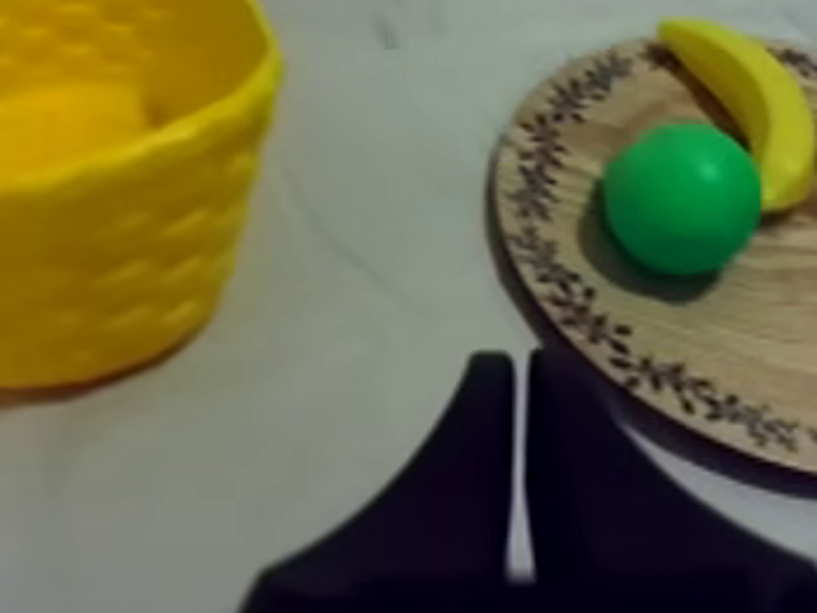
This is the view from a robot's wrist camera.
Of the banana at x=731, y=62 and the round green toy pear at x=682, y=182, the one nearer the lens is the round green toy pear.
Of the round wooden board at x=790, y=353 and the basket at x=29, y=111, the one nearer the lens is the round wooden board.
In reality, the round green toy pear at x=682, y=182 is 6.7 cm wide.
